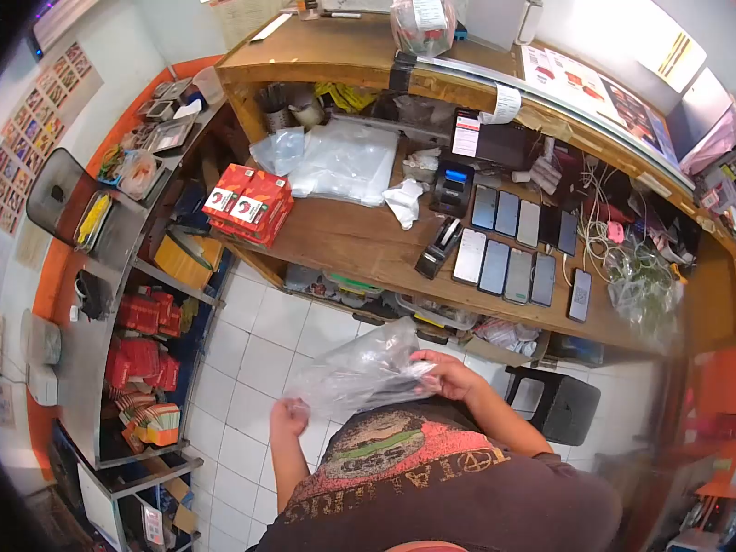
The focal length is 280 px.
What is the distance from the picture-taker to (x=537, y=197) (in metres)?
0.82

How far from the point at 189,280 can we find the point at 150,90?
54.47 inches

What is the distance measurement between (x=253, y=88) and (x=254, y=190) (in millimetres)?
401

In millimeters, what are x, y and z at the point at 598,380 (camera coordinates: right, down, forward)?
(1443, 688, 1264)

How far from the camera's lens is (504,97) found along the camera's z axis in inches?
18.22

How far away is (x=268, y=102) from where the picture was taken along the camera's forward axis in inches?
32.17

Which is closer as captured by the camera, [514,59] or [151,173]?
[514,59]

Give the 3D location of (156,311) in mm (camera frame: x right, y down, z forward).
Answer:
(-1190, 201, 1252)

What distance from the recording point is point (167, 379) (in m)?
1.29

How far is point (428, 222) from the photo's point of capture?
0.80 metres

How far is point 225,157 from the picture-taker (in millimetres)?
1636

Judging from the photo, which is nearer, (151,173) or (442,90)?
(442,90)

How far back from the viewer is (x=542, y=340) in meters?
1.10

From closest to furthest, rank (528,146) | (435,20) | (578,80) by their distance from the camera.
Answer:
1. (435,20)
2. (578,80)
3. (528,146)

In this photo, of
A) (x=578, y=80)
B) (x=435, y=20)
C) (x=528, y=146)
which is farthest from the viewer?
(x=528, y=146)

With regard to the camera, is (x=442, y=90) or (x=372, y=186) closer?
(x=442, y=90)

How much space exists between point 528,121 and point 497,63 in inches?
7.92

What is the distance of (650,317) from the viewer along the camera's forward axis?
682 millimetres

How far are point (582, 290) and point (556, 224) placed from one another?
0.24m

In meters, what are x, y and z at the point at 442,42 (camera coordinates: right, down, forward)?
(0.148, -0.501, 0.437)

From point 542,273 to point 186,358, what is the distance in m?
1.87

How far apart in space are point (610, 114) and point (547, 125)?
0.878ft

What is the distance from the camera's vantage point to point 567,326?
70.5cm
